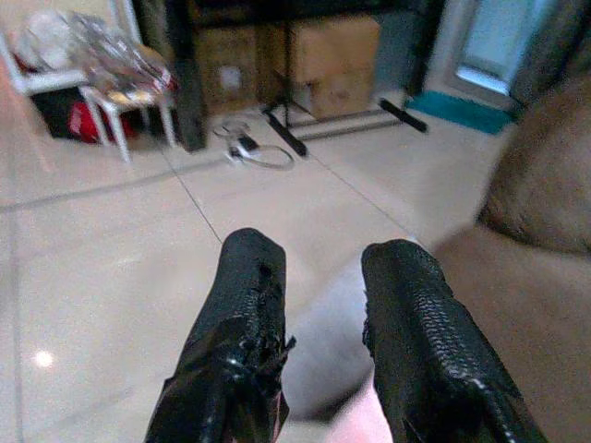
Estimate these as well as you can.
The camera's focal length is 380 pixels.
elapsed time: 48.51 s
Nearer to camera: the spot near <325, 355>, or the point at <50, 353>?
the spot near <325, 355>
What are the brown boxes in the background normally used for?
They are normally used for storing or shipping things.
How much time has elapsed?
The elapsed time is 48.51 s.
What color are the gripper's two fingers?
The gripper's two fingers are black.
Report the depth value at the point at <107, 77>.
~51.6 in
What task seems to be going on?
Possibly reaching toward a soft pale item
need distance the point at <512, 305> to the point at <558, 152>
~9.6 in
